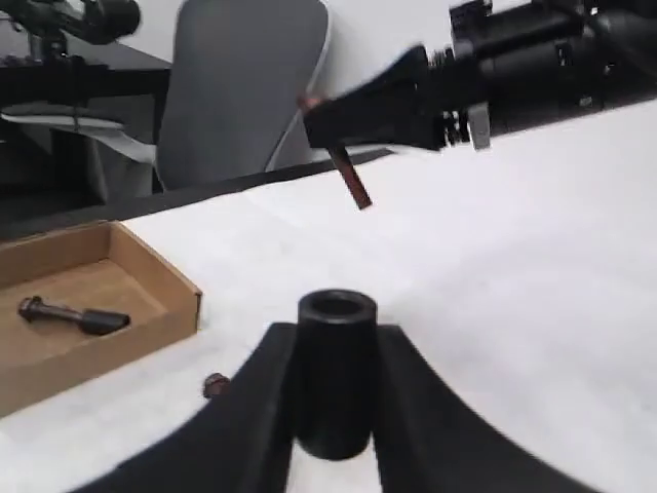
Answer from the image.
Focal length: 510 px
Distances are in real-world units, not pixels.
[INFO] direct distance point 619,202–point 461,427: 32 in.
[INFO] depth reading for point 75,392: 14 in.
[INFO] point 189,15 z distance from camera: 47 in.
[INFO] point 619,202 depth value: 30 in.
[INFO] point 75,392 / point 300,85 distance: 29 in.
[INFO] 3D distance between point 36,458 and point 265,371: 11 in.
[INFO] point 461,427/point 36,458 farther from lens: Point 36,458.
